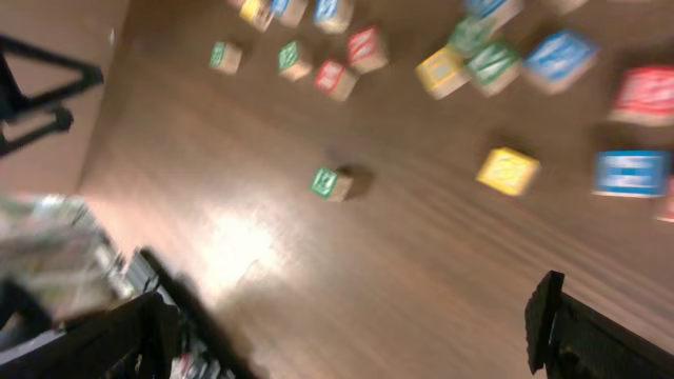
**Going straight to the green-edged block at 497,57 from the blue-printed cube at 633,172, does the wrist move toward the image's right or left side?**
left

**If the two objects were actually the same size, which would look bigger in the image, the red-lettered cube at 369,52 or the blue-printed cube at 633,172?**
the blue-printed cube

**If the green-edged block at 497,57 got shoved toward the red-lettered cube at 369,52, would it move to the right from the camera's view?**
no

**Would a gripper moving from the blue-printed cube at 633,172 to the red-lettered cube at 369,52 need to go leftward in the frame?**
yes

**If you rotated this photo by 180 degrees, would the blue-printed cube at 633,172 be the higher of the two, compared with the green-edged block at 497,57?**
yes

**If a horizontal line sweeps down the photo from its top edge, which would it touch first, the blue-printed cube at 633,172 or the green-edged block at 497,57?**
the green-edged block

